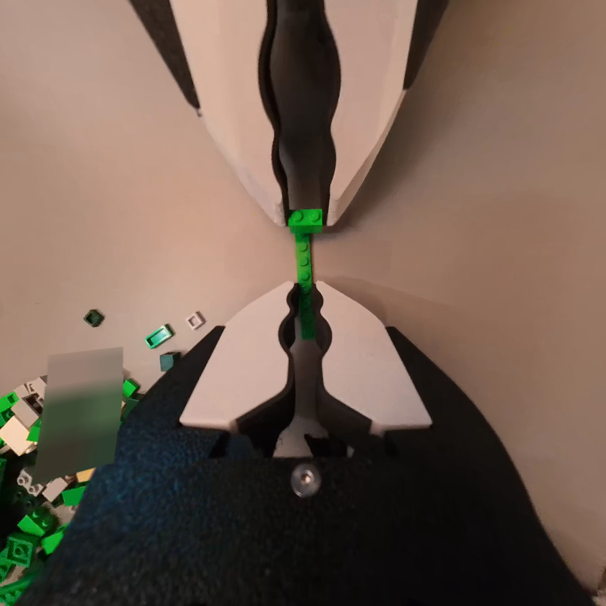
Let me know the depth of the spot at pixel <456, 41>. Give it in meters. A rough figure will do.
It's 0.13 meters away.
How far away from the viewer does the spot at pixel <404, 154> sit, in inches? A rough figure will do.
Around 6 inches.
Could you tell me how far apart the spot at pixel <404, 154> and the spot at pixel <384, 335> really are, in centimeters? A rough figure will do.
roughly 11 centimeters
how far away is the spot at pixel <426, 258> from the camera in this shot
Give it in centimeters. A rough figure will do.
It's roughly 14 centimeters from the lens.
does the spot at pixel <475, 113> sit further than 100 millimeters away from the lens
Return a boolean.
true
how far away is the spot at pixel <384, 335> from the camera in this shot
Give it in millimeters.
Roughly 92 millimeters.
